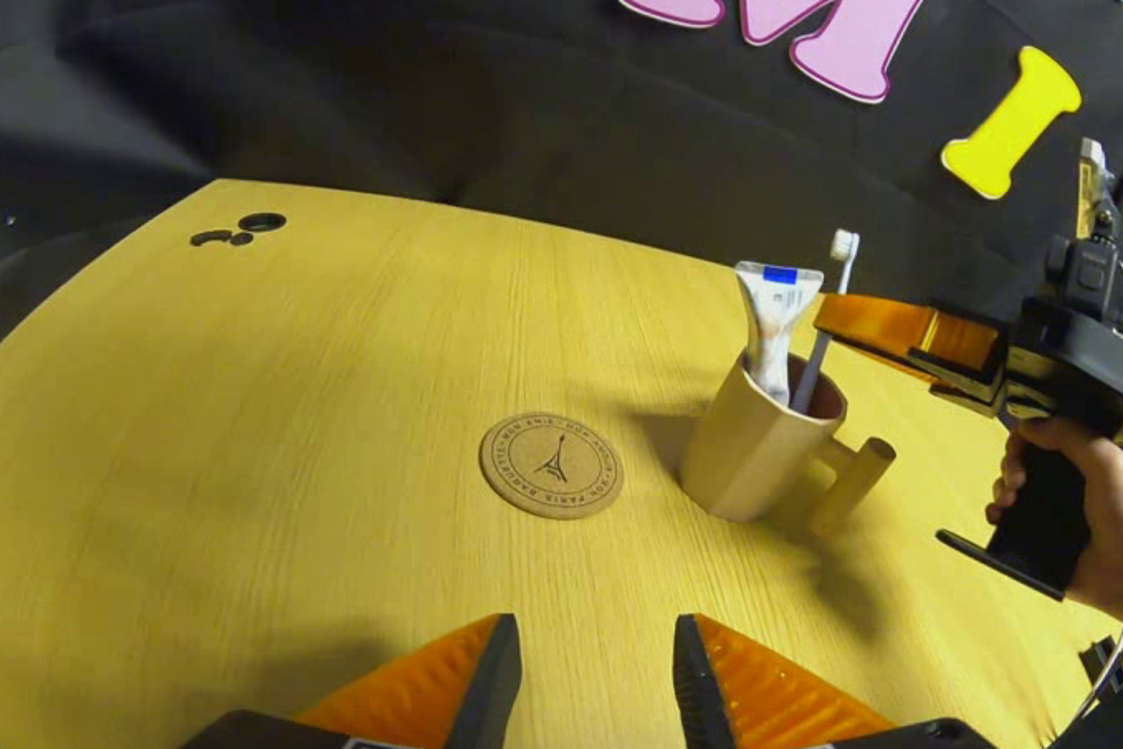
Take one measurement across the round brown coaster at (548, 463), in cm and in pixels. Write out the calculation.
Physical size ≈ 8.8 cm
Edge pixels: (480, 466), (621, 466)
Apparent size = 621 − 480 = 141 px
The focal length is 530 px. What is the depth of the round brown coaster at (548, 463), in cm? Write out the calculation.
Distance = focal length × physical size ÷ apparent size = 530 × 8.8 ÷ 141 = 33.1 cm
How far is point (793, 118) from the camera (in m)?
0.510
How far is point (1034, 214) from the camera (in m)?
0.621
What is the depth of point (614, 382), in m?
0.410
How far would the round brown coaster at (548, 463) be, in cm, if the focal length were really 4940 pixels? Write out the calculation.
Distance = focal length × physical size ÷ apparent size = 4940 × 8.8 ÷ 141 = 308.3 cm
